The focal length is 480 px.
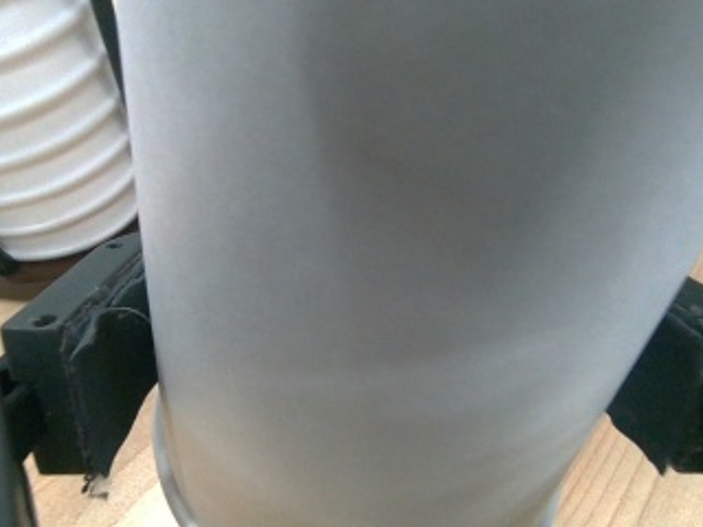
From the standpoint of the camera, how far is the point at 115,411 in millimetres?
73

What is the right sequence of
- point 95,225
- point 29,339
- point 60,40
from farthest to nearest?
point 95,225, point 60,40, point 29,339

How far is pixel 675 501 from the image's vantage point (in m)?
0.145

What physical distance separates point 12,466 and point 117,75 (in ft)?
0.485

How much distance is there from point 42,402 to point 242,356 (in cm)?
3.4

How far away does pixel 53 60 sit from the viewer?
14.3 cm

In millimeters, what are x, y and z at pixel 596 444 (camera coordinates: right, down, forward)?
(78, 58, 155)

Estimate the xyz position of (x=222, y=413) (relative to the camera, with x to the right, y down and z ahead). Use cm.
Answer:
(-1.7, 2.0, 6.1)

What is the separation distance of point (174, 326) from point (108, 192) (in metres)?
0.143

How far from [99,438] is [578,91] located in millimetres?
76

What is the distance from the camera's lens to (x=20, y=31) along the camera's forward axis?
13.2cm

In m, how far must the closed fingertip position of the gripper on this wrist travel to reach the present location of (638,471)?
0.119

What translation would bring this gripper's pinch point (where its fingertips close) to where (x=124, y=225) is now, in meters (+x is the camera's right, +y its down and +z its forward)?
(-0.093, -0.011, 0.083)

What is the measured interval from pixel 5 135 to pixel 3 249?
51mm

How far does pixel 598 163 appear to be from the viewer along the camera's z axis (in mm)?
40

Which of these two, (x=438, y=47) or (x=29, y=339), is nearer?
(x=438, y=47)

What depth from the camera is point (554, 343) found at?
0.052m

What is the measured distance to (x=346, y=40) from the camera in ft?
0.118

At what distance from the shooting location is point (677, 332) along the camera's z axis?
0.064 m

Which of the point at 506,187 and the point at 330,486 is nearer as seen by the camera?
the point at 506,187

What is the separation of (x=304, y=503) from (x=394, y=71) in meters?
0.058

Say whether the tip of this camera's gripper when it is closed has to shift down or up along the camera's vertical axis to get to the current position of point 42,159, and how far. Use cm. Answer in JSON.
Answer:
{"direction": "up", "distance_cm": 3.0}

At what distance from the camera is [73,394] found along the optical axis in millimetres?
65

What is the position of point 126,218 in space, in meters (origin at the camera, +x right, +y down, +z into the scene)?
(-0.092, -0.018, 0.190)

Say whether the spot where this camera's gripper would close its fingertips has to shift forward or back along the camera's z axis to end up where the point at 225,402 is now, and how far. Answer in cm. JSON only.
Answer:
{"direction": "back", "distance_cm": 4.8}

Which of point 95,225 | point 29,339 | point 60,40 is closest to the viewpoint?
point 29,339

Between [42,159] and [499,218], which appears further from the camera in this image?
[42,159]
